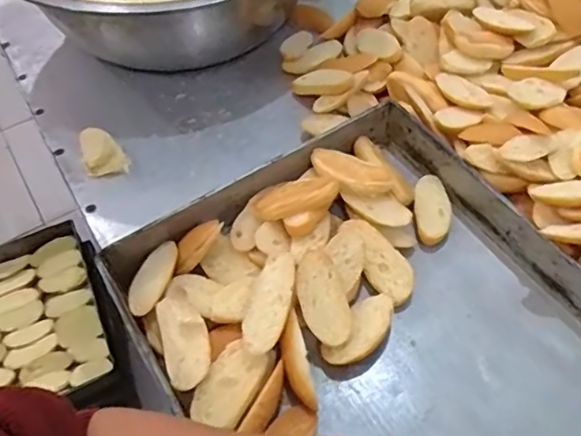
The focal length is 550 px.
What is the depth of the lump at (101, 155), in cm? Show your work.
Endpoints: (81, 158), (128, 158)
Real size ≈ 5.8 cm
Size in the image = 128 − 81 = 47 px
Depth = focal length × real size / size in the image = 550 × 5.8 / 47 = 67.9 cm
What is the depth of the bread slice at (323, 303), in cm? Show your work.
Endpoints: (306, 252), (338, 346)
Real size ≈ 9.1 cm
Size in the image = √((338 − 306)² + (346 − 252)²) = 99 px
Depth = focal length × real size / size in the image = 550 × 9.1 / 99 = 50.6 cm
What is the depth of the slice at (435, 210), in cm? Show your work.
Endpoints: (427, 174), (436, 245)
Real size ≈ 7.8 cm
Size in the image = √((436 − 427)² + (245 − 174)²) = 72 px
Depth = focal length × real size / size in the image = 550 × 7.8 / 72 = 59.6 cm
